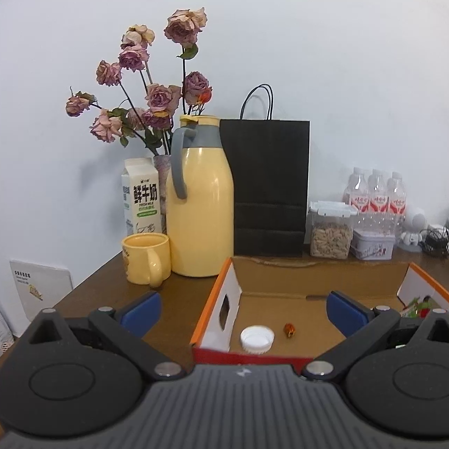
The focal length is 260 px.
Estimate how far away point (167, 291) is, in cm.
44.9
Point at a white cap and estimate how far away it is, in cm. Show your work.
Pixel: (257, 339)
Edges: (239, 339), (274, 339)
Apparent size = 274 - 239 = 35 px
Real size: about 4.3 cm
Depth = focal length * real size / apparent size = 260 * 4.3 / 35 = 31.9 cm
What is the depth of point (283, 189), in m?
0.60
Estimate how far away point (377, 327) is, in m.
0.08
